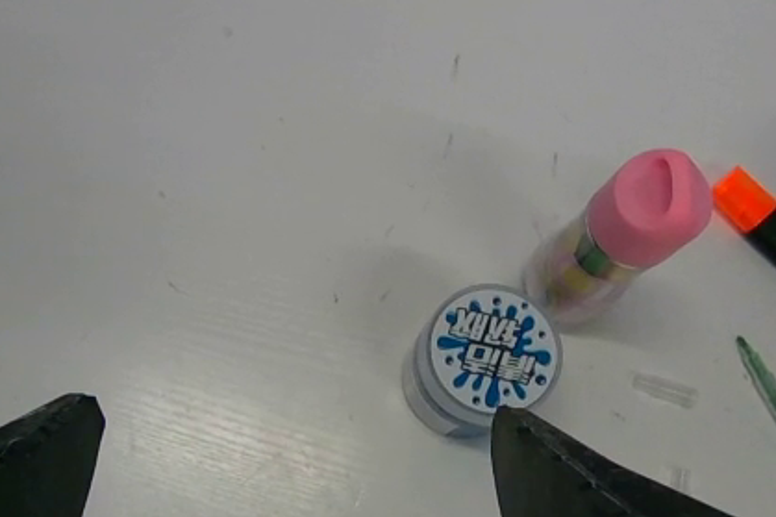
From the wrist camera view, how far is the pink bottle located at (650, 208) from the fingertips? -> Straight-line range from the fingertips to the pink bottle located at (650, 208): 8 inches.
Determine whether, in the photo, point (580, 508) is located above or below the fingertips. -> In the photo, point (580, 508) is below the fingertips.
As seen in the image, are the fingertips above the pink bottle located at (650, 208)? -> No.
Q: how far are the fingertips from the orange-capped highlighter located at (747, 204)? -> The gap from the gripper tips to the orange-capped highlighter located at (747, 204) is around 15 inches.
